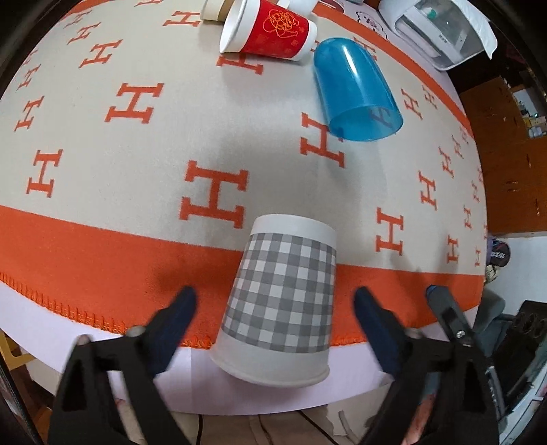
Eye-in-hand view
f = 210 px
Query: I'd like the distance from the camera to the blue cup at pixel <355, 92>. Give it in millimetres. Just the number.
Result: 128
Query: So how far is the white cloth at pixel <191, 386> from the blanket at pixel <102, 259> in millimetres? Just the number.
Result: 123
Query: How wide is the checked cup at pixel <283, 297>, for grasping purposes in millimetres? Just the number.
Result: 56
